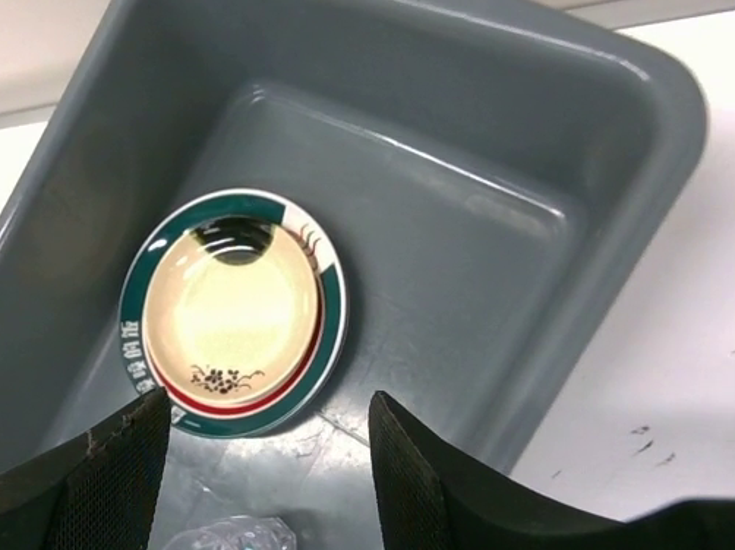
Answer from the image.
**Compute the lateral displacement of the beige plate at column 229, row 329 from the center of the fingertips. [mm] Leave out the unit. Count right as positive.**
-45

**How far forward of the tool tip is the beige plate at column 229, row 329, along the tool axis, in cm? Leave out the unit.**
22.0

